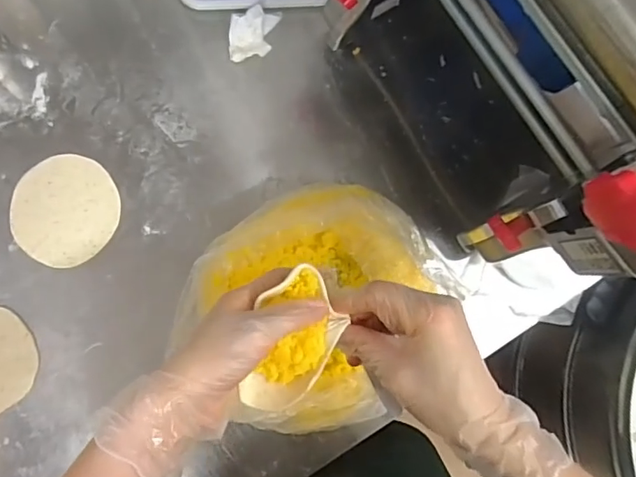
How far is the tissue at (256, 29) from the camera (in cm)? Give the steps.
Edges: (258, 3), (258, 55)
Physical size ~ 6.3 cm
Size in the image = 55 - 3 = 52 px
Focal length ~ 500 px
Depth = focal length * physical size / size in the image = 500 * 6.3 / 52 = 60.6 cm
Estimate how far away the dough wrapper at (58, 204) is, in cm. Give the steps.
Edges: (65, 154), (65, 269)
Physical size ~ 13.3 cm
Size in the image = 269 - 154 = 115 px
Depth = focal length * physical size / size in the image = 500 * 13.3 / 115 = 57.8 cm
